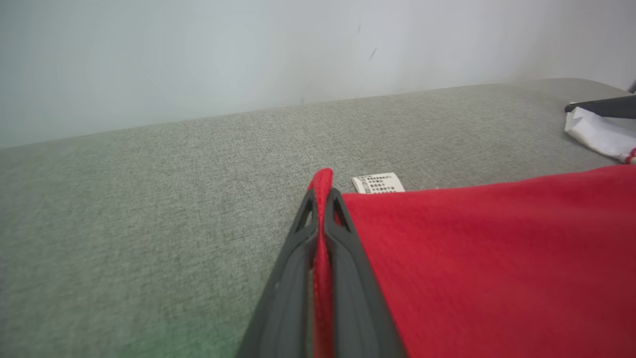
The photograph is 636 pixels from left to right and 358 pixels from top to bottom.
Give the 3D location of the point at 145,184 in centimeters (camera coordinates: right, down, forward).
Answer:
(-8.6, 0.6, 12.2)

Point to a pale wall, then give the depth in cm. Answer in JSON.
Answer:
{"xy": [298, 58], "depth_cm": 30.9}

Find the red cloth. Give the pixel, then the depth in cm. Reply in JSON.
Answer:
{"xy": [497, 259], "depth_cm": 9.0}

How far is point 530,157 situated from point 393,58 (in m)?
0.257

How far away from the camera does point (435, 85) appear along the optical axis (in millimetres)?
426

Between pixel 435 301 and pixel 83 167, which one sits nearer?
pixel 435 301

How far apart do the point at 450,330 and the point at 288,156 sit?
111 mm

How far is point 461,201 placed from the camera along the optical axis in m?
0.111

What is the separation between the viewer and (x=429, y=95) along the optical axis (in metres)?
0.261

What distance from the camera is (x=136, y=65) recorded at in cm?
24.9

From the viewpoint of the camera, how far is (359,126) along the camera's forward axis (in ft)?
0.616

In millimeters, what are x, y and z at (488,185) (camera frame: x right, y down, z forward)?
(90, 7, 125)

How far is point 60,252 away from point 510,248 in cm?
17.6

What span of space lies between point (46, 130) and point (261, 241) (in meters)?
0.323

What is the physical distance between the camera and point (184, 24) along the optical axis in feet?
0.790

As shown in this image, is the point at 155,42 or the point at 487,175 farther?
the point at 155,42

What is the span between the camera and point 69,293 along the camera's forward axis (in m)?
0.078

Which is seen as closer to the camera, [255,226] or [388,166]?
[255,226]

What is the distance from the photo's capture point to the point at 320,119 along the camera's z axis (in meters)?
0.195
